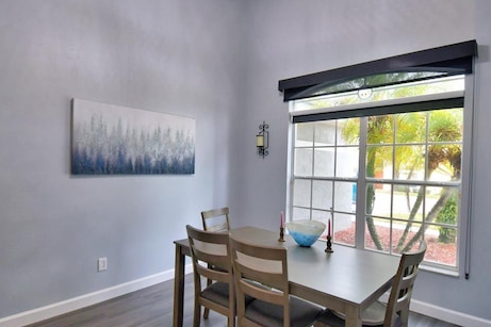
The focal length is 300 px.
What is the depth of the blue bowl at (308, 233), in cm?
221.1
